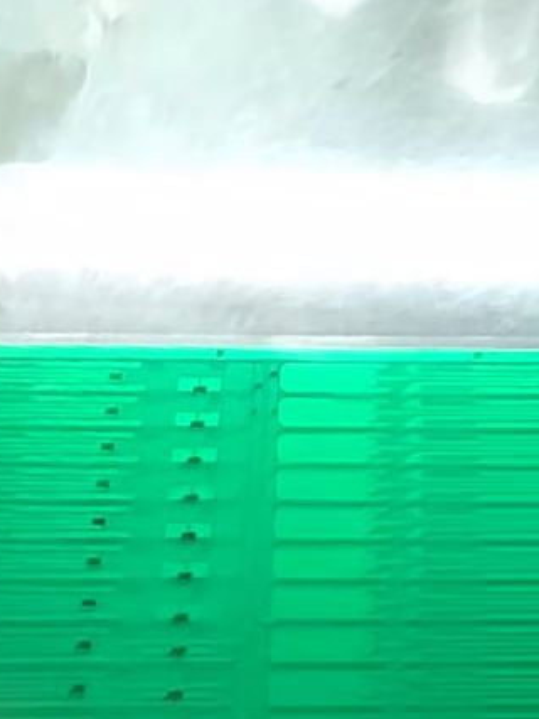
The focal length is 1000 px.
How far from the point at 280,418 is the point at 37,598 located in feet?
0.343

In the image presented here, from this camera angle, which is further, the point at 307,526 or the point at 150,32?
the point at 150,32

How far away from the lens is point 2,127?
0.445m

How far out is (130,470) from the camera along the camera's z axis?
371 mm

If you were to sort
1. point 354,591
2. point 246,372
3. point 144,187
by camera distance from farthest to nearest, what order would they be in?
1. point 144,187
2. point 246,372
3. point 354,591

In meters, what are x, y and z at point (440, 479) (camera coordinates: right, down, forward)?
(0.063, 0.044, 0.363)

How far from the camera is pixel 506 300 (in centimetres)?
39.2

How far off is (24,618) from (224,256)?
15.6 centimetres

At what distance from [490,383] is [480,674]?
10.8cm

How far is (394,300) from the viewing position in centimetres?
39.4

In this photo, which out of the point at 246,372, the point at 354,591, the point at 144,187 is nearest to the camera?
the point at 354,591

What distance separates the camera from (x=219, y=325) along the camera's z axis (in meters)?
0.395

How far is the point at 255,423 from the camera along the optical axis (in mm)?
375

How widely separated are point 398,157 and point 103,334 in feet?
0.472

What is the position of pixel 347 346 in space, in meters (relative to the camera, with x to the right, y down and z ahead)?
(0.031, -0.005, 0.388)

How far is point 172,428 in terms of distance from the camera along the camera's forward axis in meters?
0.377

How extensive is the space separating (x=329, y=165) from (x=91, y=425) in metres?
0.147

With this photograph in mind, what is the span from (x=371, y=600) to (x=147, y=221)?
0.181 meters

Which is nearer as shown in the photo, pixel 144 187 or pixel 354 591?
pixel 354 591

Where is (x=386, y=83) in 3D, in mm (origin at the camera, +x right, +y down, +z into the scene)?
(52, -123, 439)

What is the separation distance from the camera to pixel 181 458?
371mm

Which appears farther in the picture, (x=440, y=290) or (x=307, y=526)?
(x=440, y=290)

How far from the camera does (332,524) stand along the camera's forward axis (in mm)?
359
